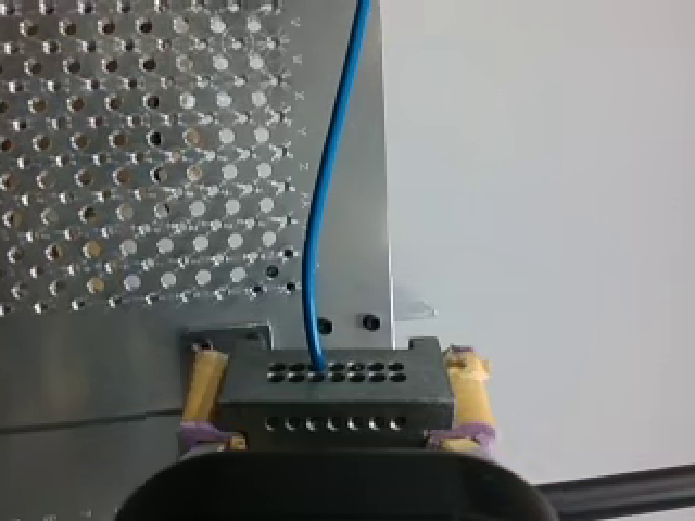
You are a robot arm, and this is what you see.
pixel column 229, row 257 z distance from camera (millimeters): 382
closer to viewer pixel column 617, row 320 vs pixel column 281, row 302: pixel column 281, row 302
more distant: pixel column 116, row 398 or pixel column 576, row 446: pixel column 576, row 446
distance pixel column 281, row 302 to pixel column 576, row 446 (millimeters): 249
